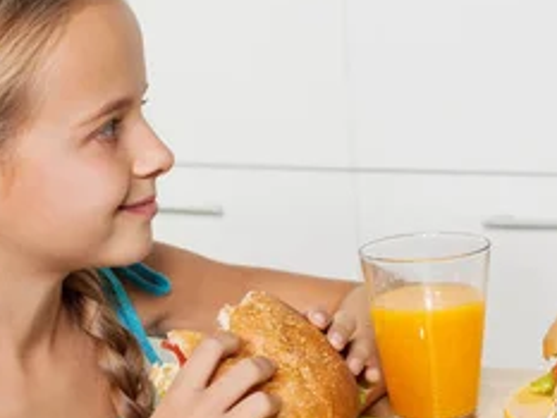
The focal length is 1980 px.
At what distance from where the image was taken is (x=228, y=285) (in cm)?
173

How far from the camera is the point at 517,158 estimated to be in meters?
2.99

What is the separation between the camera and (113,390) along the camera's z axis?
5.12ft

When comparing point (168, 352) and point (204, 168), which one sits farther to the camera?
point (204, 168)

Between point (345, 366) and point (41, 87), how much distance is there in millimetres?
286

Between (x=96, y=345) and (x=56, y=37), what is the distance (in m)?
0.29

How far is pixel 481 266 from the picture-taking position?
1430 mm

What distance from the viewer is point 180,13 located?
10.7 feet

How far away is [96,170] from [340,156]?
1758mm

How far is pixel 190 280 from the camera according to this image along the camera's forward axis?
1720 millimetres

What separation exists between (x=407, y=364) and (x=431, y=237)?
0.53 feet

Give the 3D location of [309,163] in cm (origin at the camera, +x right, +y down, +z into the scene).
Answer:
(5, -7, 317)

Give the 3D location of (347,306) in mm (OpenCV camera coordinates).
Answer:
(59, 83, 1680)

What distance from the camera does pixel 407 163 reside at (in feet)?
10.1

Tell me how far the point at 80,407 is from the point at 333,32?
1664mm

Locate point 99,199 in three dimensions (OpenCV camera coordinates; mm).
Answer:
(-124, -6, 1396)

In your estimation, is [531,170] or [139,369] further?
[531,170]

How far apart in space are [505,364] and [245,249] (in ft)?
1.60

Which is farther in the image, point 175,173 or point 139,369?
point 175,173

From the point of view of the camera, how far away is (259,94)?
126 inches

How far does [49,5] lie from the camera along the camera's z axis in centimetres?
141
